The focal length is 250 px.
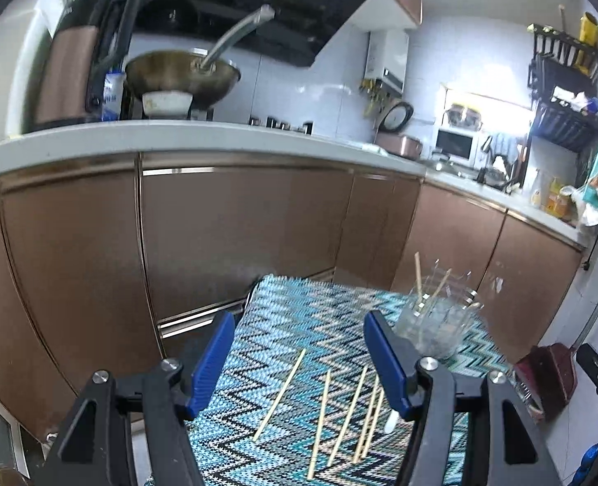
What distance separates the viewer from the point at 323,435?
0.257 metres

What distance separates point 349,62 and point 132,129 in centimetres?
141.2

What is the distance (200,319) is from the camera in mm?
505

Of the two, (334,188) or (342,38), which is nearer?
(334,188)

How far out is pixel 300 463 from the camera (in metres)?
0.215

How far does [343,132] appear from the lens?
4.616 feet

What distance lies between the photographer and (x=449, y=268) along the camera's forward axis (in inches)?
41.61

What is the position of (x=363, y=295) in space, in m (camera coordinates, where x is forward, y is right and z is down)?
(0.583, 0.154, 0.125)

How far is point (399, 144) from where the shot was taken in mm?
1398

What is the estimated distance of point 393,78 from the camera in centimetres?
131.0

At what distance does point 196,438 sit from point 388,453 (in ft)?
0.804

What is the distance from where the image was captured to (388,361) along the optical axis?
85 millimetres

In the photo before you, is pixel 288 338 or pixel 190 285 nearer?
pixel 288 338

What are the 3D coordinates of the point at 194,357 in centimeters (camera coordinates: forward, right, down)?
(8.1, -3.9, 4.2)

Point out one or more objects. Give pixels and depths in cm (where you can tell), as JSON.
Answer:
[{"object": "zigzag tablecloth", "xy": [303, 332], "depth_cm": 44.8}, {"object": "kettle", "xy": [73, 65]}, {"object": "wok", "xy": [182, 75], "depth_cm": 42.1}, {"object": "white countertop", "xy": [180, 135], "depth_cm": 33.8}]

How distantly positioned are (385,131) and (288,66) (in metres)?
0.825

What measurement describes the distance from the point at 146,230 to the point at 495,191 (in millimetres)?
1216

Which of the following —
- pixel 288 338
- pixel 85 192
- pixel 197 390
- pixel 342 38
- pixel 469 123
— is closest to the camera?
pixel 197 390
